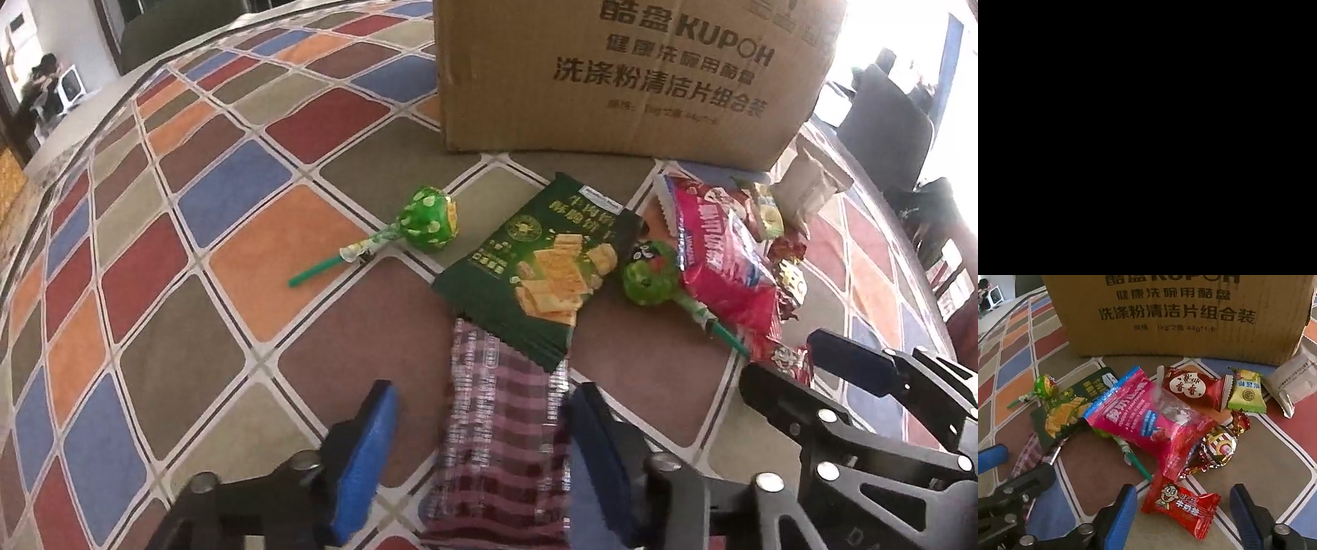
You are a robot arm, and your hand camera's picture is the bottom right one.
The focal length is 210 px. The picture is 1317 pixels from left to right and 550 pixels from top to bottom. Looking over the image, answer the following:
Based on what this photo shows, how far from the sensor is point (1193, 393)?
150mm

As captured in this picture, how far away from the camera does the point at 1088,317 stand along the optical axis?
0.18 m

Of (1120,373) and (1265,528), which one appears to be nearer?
(1265,528)

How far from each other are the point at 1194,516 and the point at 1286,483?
6.7 centimetres

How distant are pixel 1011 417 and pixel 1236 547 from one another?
9.48 inches

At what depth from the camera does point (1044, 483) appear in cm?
13.4

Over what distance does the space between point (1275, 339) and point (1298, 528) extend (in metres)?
0.15

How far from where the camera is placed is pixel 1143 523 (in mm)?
116

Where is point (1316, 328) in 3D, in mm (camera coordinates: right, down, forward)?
(229, -129, 211)

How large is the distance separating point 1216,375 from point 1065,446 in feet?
0.47

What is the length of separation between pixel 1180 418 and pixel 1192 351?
0.294ft

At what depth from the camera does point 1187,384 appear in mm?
152

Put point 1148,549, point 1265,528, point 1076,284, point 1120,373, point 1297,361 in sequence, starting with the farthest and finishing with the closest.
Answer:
point 1120,373
point 1076,284
point 1297,361
point 1148,549
point 1265,528

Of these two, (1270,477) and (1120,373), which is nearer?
(1270,477)

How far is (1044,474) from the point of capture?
0.13m

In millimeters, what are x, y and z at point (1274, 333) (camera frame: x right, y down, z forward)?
(101, -69, 143)

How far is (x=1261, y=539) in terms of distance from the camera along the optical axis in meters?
0.06

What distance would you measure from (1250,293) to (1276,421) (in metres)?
0.10

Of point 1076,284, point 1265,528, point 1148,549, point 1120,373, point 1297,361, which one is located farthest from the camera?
point 1120,373

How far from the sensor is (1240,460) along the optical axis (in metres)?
0.13

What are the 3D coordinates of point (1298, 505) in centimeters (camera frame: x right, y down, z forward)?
(9.4, 5.9, 9.9)

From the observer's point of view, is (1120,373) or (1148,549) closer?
(1148,549)

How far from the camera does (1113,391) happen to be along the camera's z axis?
141 millimetres
